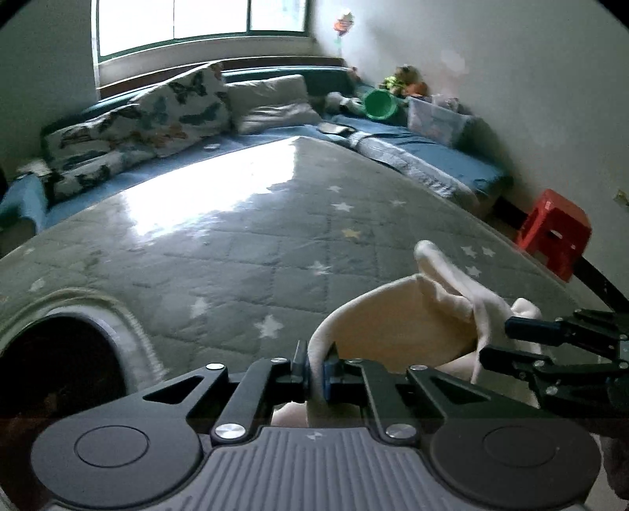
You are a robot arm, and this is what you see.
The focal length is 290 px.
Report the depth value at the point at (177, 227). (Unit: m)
0.329
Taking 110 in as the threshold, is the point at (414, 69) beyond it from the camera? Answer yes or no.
no
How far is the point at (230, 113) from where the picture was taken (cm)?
150.0
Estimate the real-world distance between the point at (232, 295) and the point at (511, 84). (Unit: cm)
186.8
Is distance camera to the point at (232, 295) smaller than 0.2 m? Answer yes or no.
no
